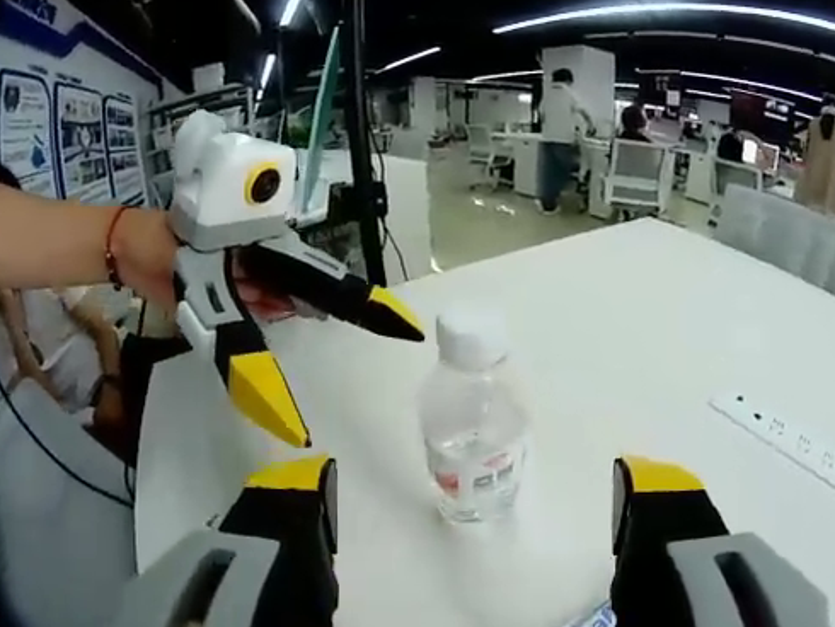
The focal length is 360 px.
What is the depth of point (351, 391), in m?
0.357
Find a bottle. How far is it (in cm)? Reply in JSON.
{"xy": [472, 414], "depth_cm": 15.9}
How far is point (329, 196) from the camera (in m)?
0.565
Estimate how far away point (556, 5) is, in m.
3.427
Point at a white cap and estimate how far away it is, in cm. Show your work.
Location: (472, 338)
Edge pixels: (437, 338), (506, 338)
Size in pixels = 506 - 437 = 69 px
Actual size ≈ 3.0 cm
Distance from the camera = focal length · actual size / size in pixels = 360 · 3.0 / 69 = 15.7 cm
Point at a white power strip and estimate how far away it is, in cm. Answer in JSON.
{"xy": [748, 414], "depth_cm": 28.8}
